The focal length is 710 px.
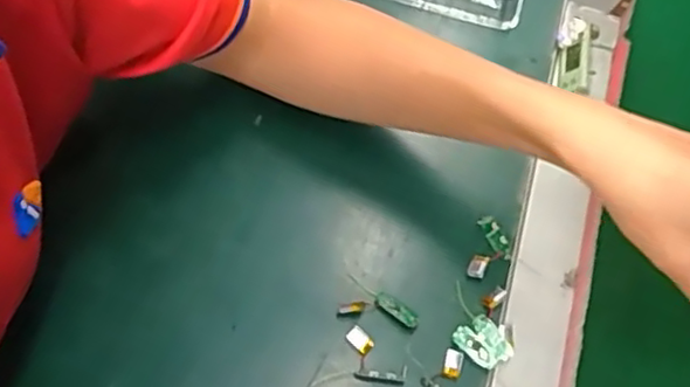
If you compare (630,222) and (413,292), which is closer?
(630,222)

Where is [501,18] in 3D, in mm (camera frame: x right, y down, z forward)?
(112, -126, 510)

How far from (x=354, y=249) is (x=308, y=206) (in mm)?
42

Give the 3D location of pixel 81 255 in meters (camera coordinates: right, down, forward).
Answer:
(-0.156, 0.037, 0.428)

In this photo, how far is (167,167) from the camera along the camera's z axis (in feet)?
1.502

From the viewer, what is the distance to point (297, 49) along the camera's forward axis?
15.71 inches

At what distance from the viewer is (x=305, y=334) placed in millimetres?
418

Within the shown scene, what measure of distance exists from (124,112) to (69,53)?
12.5 centimetres

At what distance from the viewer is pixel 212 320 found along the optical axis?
421 mm

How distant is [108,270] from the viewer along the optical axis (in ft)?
1.399

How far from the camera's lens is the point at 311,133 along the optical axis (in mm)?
480

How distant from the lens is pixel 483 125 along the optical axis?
36.5 centimetres

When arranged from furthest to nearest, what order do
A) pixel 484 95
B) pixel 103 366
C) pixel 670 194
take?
1. pixel 103 366
2. pixel 484 95
3. pixel 670 194

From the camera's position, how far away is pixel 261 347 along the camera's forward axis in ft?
1.362

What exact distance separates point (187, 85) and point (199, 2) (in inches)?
4.42

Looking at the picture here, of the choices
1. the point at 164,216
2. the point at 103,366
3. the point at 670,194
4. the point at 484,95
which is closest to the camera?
the point at 670,194

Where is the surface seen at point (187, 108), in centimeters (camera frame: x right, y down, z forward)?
(-10.3, -5.6, 47.2)

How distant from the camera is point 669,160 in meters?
0.320

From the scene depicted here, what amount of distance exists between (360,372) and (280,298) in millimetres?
65

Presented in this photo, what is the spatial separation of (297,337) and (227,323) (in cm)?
4.2

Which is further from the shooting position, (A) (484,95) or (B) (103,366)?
(B) (103,366)

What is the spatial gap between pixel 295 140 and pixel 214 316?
12.7 cm
